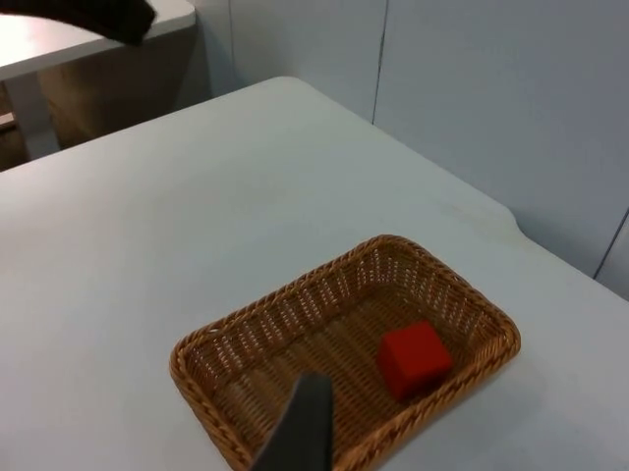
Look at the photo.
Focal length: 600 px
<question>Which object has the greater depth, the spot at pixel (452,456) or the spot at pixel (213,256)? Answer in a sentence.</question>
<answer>Of the spot at pixel (452,456) and the spot at pixel (213,256), the camera is farther from the spot at pixel (213,256).</answer>
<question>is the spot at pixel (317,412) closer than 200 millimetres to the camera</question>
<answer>yep</answer>
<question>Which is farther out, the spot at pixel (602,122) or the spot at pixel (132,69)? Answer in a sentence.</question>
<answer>Between the spot at pixel (602,122) and the spot at pixel (132,69), the more distant from the lens is the spot at pixel (132,69).</answer>
